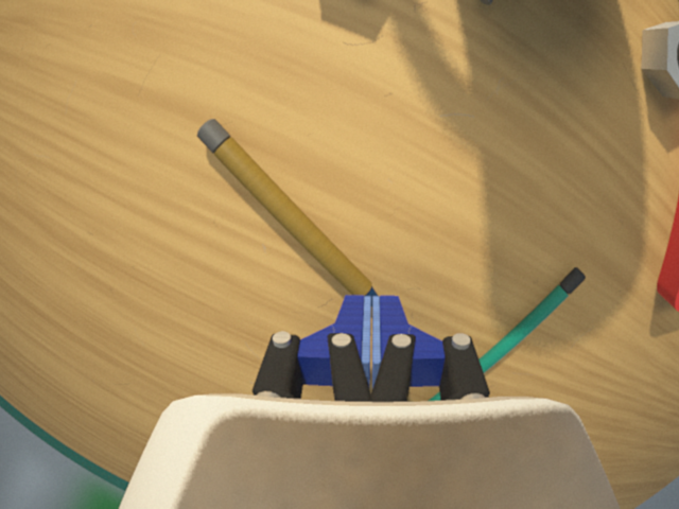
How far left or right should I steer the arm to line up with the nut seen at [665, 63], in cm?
Right 11.7 cm.
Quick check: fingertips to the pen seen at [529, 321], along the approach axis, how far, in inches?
Approx. 1.2 in.
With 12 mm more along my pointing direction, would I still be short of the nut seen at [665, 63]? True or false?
True.
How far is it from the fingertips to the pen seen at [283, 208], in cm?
Approx. 4.9 cm.
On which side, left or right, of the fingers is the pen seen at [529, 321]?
Right.
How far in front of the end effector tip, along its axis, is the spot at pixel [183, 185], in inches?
Approx. 1.4 in.
